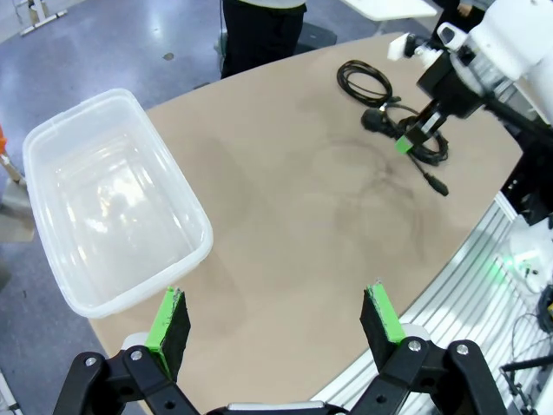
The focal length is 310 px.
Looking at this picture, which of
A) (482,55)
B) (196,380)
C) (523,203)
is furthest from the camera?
(523,203)

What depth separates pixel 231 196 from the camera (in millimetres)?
535

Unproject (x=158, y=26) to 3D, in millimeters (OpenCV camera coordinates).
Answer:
(-933, -1439, 2086)

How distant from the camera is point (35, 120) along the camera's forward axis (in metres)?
1.540

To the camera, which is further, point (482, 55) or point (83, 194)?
point (83, 194)

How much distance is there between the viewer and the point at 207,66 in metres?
1.936

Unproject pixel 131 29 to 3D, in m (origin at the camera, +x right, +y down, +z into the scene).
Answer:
(-1.144, -1.411, 2.029)

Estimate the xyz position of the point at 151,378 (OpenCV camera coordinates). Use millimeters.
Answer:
(-37, 51, 79)

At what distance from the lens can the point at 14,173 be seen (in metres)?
1.243

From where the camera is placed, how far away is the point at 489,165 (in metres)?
0.717

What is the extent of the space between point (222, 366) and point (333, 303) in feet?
0.655

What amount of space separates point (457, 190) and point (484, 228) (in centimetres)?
27.9

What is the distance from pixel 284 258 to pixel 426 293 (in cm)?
40.6

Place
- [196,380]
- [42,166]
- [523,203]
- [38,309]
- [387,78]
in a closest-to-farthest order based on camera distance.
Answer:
[196,380] → [42,166] → [387,78] → [38,309] → [523,203]

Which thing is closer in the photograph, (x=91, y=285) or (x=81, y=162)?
(x=91, y=285)

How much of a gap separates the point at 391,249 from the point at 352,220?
3.57 inches

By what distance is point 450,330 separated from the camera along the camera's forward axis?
645 mm

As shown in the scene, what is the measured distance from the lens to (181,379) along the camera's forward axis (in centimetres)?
39.0

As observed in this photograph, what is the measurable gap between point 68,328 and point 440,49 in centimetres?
156.8

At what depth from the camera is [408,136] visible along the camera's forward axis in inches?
16.59

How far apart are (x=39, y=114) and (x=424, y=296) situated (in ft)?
7.372

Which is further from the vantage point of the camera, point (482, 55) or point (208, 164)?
point (208, 164)

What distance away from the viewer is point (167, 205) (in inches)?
19.52
